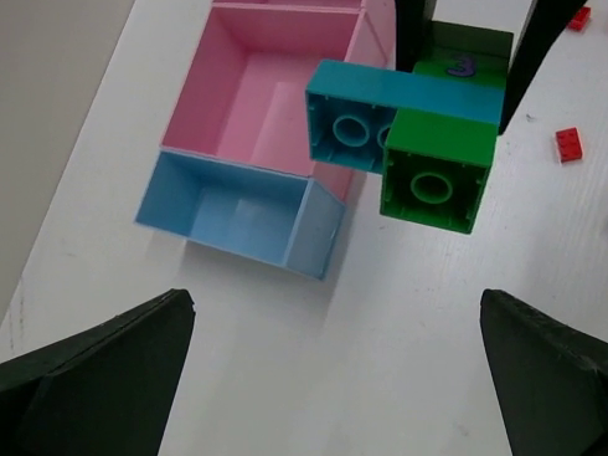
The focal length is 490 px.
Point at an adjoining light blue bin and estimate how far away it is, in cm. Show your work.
Location: (279, 219)
Endpoints: (151, 180), (335, 234)
Span in the image = √((335 - 151)² + (234 - 180)²) = 192 px
True span ≈ 17.7 cm
Distance from the camera = focal length × true span / span in the image = 490 × 17.7 / 192 = 45.2 cm
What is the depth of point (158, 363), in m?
0.13
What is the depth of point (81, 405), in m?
0.09
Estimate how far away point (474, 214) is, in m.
0.16
